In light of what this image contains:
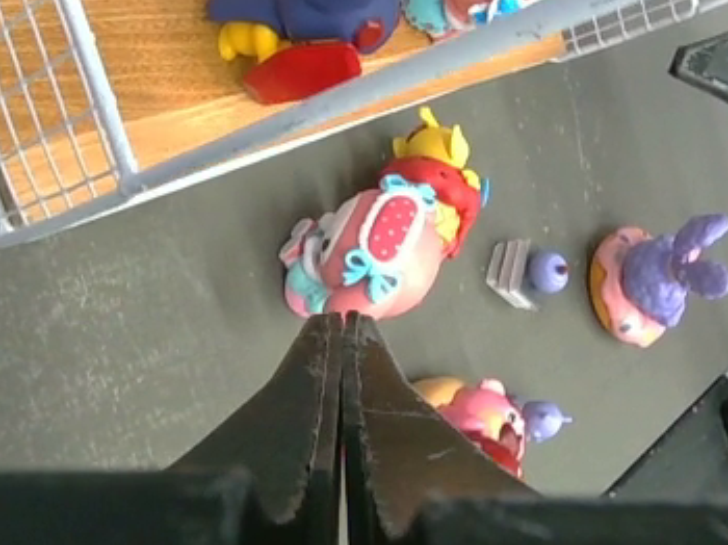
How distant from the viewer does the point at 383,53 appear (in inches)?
12.43

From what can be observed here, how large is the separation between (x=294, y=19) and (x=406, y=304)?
0.312 ft

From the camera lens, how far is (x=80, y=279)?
236 mm

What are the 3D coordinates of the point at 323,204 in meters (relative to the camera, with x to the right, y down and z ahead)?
(-0.015, -0.026, 0.304)

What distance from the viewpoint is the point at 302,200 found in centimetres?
29.7

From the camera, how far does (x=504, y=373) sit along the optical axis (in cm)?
36.9

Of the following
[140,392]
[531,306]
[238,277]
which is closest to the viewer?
[140,392]

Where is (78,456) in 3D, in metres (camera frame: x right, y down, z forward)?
(-0.082, 0.052, 0.232)

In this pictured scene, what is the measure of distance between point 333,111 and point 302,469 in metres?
0.054

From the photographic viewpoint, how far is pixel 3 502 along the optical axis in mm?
34

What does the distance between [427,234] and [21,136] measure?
4.88 inches

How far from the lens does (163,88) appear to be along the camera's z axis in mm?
246

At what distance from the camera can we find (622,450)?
430 mm

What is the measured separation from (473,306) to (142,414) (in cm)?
16.2

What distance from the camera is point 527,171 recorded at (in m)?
0.396

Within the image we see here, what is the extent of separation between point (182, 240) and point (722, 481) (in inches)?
15.23

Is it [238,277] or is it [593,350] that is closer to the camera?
[238,277]

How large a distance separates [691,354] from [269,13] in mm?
360

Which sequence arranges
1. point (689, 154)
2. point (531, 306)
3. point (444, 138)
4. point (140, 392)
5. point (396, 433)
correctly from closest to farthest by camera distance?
point (396, 433), point (140, 392), point (444, 138), point (531, 306), point (689, 154)

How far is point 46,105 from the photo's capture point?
8.67 inches

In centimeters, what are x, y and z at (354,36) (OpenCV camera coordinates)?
(-0.3, -6.9, 23.4)

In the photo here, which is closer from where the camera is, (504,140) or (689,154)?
(504,140)
